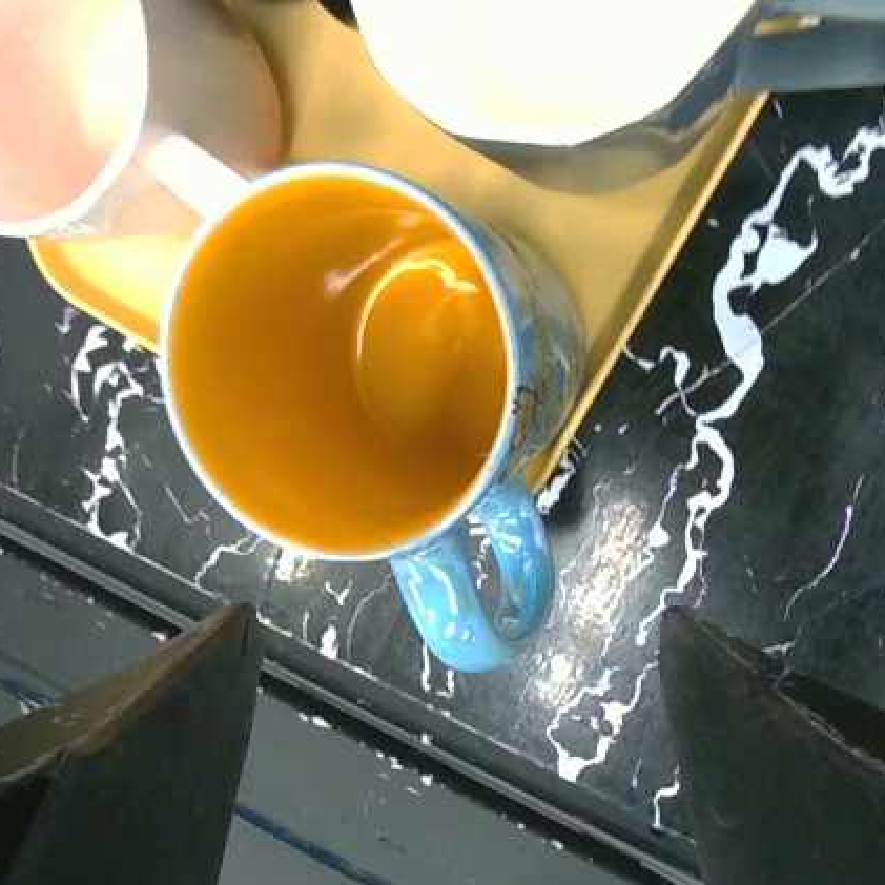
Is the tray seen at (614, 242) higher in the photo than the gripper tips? yes
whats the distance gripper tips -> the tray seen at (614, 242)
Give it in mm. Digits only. 165
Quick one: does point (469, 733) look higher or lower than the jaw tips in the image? lower
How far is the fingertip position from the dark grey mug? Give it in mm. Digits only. 160
